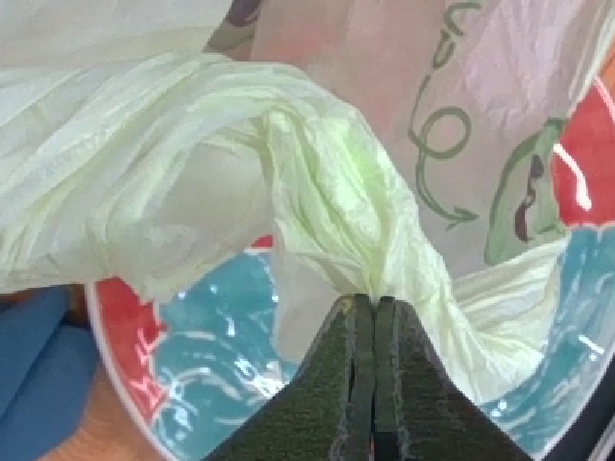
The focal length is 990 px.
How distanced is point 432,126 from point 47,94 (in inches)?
4.34

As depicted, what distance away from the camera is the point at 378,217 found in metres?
0.145

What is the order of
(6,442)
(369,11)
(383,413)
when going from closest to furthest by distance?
(383,413), (369,11), (6,442)

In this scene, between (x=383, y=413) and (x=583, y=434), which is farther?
(x=583, y=434)

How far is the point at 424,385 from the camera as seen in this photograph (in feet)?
0.359

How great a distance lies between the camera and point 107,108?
160 millimetres

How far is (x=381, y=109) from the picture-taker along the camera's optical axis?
0.257 meters

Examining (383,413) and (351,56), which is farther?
(351,56)

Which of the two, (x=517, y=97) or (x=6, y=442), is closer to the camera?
(x=517, y=97)

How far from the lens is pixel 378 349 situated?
123mm

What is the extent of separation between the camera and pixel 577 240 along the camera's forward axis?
1.303ft

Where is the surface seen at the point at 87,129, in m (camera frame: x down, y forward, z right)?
(-0.016, 0.161, -0.035)

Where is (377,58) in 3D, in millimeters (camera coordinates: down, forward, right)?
(-46, 263, 19)

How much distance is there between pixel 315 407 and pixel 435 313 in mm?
50

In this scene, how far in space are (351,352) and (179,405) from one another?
0.788 feet

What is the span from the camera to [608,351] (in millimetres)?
393

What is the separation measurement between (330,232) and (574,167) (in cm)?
26.9

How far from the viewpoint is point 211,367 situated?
14.17 inches

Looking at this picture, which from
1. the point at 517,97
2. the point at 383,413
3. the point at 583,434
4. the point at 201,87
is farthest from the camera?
the point at 583,434

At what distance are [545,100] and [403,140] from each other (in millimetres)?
38

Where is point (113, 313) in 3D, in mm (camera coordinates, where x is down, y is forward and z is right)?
(28, 341, -65)

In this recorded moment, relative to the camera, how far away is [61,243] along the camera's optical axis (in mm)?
167
